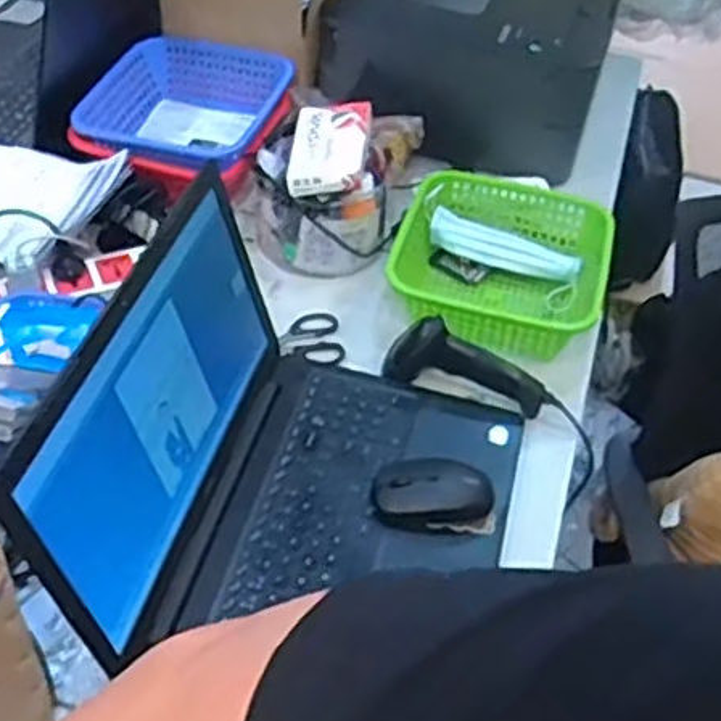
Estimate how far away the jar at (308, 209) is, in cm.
109.8
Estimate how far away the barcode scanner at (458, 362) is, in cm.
94.6
